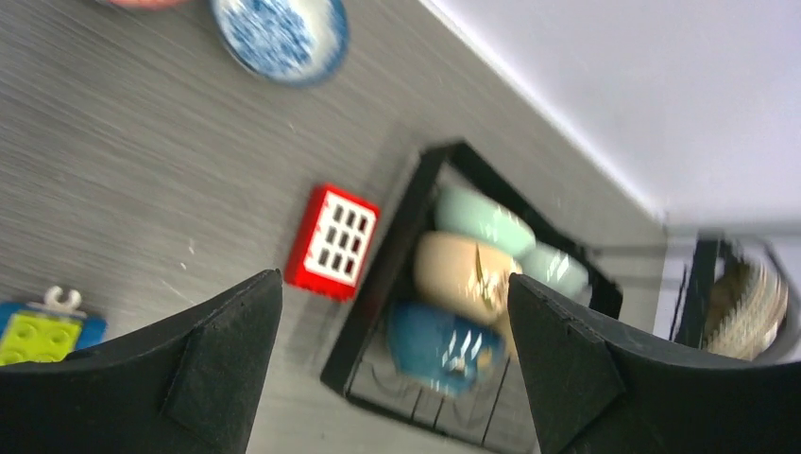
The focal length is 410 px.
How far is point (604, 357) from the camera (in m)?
0.078
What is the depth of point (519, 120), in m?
0.599
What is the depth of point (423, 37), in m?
0.498
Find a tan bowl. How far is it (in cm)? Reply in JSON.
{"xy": [463, 269], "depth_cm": 37.9}
